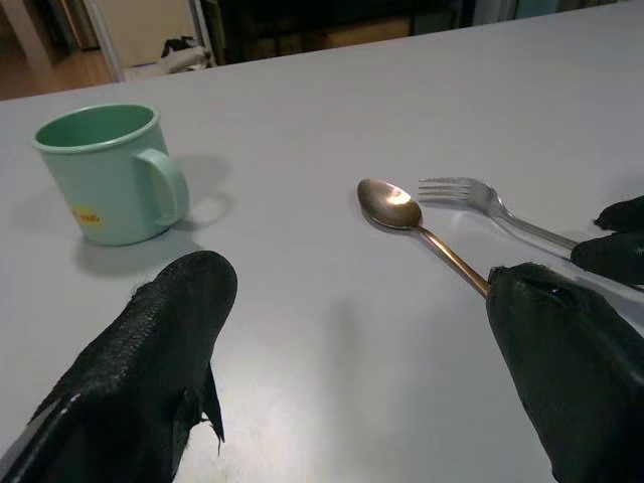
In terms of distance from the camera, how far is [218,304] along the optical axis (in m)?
0.090

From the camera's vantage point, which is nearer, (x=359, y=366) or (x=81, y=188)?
(x=359, y=366)

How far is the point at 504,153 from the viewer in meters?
0.380

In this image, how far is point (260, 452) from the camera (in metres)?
0.182

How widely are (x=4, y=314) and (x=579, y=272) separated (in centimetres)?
36.2

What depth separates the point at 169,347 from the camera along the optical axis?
0.068 metres

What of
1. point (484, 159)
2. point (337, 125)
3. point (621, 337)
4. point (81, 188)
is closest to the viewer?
point (621, 337)

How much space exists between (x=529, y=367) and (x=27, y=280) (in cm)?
31.4

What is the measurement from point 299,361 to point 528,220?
0.201 meters

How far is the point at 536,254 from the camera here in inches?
10.79

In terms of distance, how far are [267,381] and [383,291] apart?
0.089m

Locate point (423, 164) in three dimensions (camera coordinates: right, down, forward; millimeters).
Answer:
(87, -71, 370)

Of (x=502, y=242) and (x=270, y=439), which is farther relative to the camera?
(x=502, y=242)

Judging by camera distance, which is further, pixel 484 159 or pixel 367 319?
pixel 484 159

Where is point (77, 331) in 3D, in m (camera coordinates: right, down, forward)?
(-0.147, 0.052, 0.241)

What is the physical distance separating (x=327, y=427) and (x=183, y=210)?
0.172 metres

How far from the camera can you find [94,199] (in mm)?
267

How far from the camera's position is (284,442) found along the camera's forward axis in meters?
0.185

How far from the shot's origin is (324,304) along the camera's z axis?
248 mm

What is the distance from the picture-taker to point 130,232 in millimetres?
290

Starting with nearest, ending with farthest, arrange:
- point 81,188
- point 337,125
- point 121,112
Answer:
point 81,188 → point 121,112 → point 337,125

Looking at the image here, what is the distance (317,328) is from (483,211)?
0.538ft

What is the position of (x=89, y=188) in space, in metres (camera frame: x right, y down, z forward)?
(-0.152, -0.035, 0.261)
